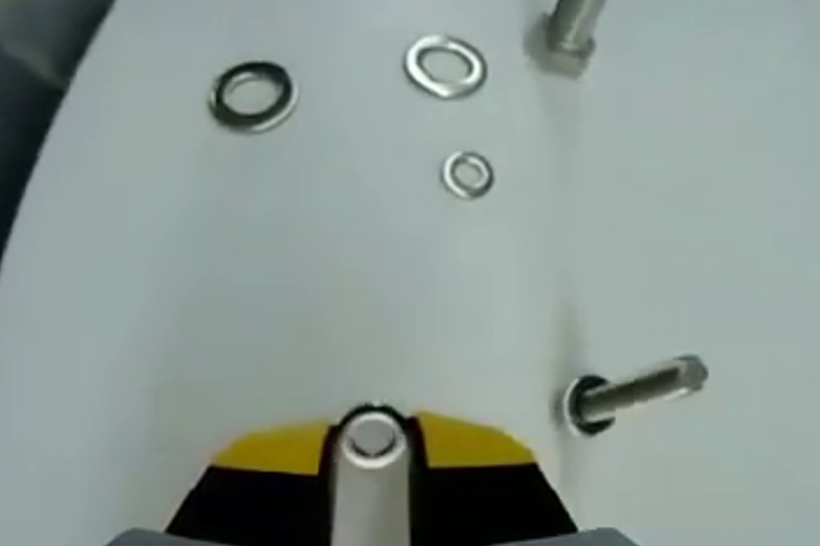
Query: Tell me how far into the scene the small washer @ [433, 42] sits, measured from the camera. Reply in plain English.
Result: 8.3 in from the camera.
Query: Tell me the width of the small washer @ [433, 42] in the real world. Reply in plain English.
Result: I'd put it at 1.4 in.
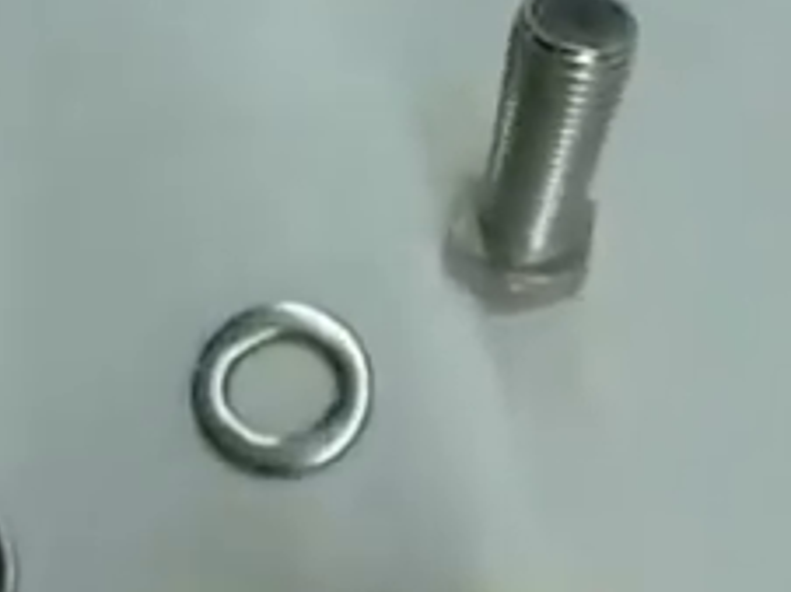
Query: Tell me how far into the scene the silver metal bolt sits, measured from the camera. Reply in plain English.
Result: 5.6 in from the camera.
Query: Tell me the width of the silver metal washer @ [271, 453] in the real world. Reply in plain English.
Result: I'd put it at 1.4 in.
